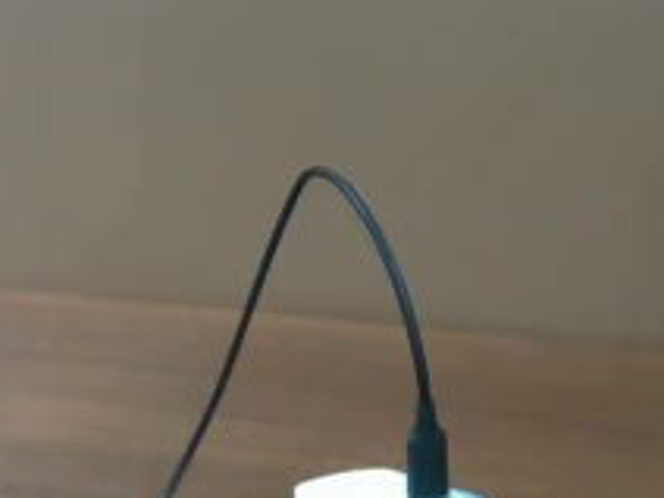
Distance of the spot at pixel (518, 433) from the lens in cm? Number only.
51.8
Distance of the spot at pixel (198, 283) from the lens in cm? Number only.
67.8
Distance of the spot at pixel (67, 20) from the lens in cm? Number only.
63.5
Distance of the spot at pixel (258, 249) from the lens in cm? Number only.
66.1
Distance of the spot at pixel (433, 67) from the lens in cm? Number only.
60.0
